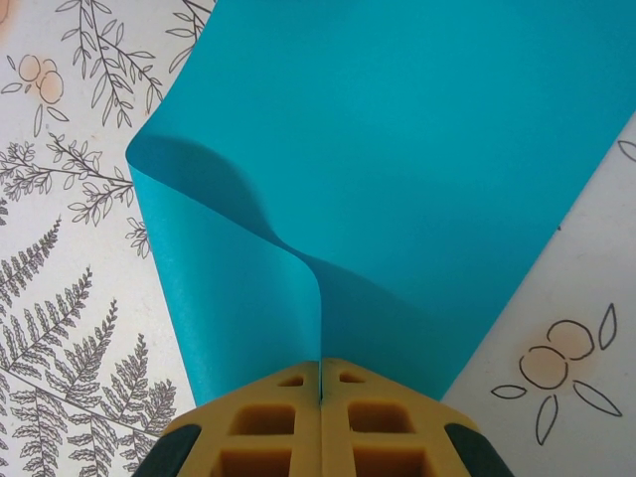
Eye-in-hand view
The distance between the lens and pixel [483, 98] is 0.08 m.
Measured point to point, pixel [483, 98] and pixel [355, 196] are 0.03 m apart.
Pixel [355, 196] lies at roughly 0.09 m from the camera.
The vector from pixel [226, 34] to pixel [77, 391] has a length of 0.11 m.
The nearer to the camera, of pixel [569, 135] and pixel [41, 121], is pixel [569, 135].
